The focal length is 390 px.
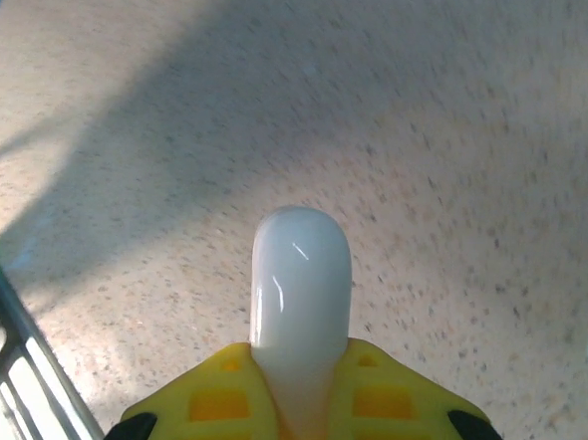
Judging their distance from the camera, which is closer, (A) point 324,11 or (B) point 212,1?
(A) point 324,11

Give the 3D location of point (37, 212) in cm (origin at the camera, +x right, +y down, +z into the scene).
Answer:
(-23.3, -0.7, 35.2)

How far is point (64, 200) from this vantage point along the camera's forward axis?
0.337 meters

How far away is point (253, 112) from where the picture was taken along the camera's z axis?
0.262 m

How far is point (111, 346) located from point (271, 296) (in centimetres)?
24.5

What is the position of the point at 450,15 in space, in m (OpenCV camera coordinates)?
(0.086, -0.113, 0.214)

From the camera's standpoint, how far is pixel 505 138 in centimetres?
18.9

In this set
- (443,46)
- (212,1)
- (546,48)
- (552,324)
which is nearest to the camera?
(552,324)

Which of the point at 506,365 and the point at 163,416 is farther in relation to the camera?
the point at 506,365

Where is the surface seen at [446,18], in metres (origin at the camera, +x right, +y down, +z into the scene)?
(0.084, -0.111, 0.214)

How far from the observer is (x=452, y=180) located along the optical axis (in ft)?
0.643

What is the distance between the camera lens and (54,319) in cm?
31.2

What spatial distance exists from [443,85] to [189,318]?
8.09 inches

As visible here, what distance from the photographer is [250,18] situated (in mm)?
281

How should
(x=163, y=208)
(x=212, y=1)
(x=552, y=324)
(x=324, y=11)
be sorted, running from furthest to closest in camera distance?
(x=212, y=1) → (x=163, y=208) → (x=324, y=11) → (x=552, y=324)

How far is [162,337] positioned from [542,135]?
0.816 ft

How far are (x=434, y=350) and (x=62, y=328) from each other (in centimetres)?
27.9

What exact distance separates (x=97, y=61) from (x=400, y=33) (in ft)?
0.913

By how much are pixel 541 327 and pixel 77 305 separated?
1.018 feet

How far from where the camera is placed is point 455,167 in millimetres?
197

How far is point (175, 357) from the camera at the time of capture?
25.1cm

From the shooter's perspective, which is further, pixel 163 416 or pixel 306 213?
pixel 306 213

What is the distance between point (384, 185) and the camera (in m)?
0.212
